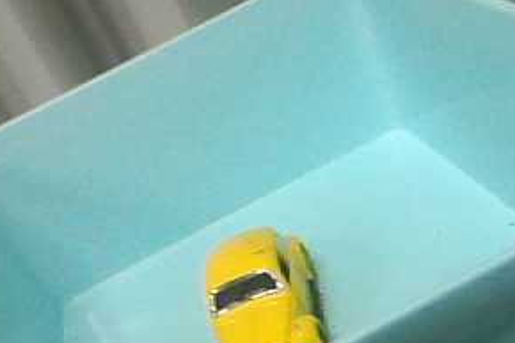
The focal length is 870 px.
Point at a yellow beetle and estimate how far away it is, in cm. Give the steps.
Position in the image: (261, 297)
Endpoints: (210, 315), (318, 308)
Apparent span = √((318 − 210)² + (315 − 308)²) = 108 px
True span ≈ 4.4 cm
Depth = focal length × true span / apparent span = 870 × 4.4 / 108 = 35.4 cm
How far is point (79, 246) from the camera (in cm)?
45.4
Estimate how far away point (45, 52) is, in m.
0.59
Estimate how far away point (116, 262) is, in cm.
46.4
